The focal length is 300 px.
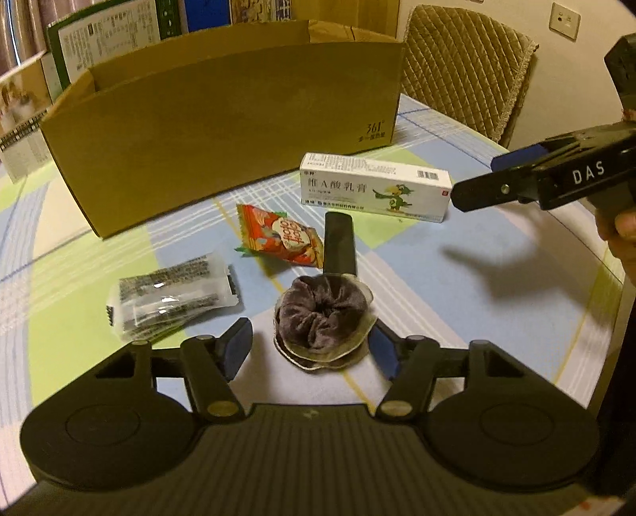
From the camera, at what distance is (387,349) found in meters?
0.112

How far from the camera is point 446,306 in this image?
0.190 m

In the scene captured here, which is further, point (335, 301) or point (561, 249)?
point (561, 249)

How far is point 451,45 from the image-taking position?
2.111 ft

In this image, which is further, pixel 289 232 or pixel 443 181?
pixel 443 181

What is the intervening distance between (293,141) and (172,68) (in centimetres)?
13.4

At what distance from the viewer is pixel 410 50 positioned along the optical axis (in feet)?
2.481

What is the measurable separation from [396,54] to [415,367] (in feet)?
0.933

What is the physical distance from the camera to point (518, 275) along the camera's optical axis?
0.676 feet

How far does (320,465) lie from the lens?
44mm

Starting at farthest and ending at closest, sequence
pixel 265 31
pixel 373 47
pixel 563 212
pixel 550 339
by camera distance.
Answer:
1. pixel 265 31
2. pixel 563 212
3. pixel 373 47
4. pixel 550 339

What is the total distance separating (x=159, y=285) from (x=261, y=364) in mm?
81

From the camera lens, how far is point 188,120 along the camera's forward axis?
7.93 inches

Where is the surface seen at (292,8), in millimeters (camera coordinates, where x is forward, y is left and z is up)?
(576, 46, 634)

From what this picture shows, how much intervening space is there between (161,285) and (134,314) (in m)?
0.026

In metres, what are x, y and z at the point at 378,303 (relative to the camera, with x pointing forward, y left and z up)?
(0.194, -0.045, -0.034)

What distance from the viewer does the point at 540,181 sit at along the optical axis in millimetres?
122

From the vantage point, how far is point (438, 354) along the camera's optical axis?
8.7cm

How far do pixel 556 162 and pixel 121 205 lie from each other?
1.036 ft

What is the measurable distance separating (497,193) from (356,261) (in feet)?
0.356

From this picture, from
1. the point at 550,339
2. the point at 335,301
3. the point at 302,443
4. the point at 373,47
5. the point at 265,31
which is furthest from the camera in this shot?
the point at 265,31

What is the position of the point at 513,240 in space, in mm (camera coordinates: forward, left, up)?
(232, -192, 11)
